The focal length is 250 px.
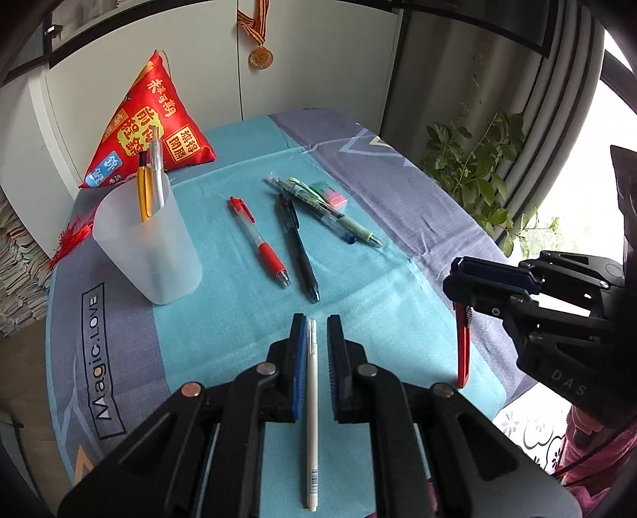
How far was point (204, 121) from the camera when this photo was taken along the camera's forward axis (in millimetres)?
536

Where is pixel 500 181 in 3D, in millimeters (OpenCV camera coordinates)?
(484, -210, 497)

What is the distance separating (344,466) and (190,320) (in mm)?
171

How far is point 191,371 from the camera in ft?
0.521

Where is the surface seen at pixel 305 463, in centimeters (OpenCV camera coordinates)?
(-1.0, 14.3, 12.8)

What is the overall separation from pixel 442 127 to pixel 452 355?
522mm

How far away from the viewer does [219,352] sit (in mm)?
173

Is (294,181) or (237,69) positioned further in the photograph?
(237,69)

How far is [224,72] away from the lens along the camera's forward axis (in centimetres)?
45.3

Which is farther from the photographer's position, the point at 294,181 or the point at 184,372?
the point at 294,181

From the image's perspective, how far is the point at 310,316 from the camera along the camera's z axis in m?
0.198

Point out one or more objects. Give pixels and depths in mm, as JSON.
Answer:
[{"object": "medal", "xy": [260, 56], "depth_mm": 452}, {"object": "red triangular pillow", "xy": [146, 123], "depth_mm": 220}, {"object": "black pen", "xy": [298, 247], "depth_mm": 233}, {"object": "red pen", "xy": [260, 243], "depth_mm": 231}, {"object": "frosted plastic cup", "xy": [149, 248], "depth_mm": 141}, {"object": "red utility knife", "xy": [463, 346], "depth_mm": 147}]

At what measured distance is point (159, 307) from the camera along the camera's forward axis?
0.617 ft

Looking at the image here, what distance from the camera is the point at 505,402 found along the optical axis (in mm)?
152

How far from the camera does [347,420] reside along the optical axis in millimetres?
66

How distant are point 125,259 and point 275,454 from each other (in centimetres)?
17.5

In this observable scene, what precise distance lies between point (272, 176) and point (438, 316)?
0.252 metres

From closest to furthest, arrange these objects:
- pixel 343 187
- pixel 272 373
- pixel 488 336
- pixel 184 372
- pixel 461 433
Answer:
pixel 461 433
pixel 272 373
pixel 184 372
pixel 488 336
pixel 343 187
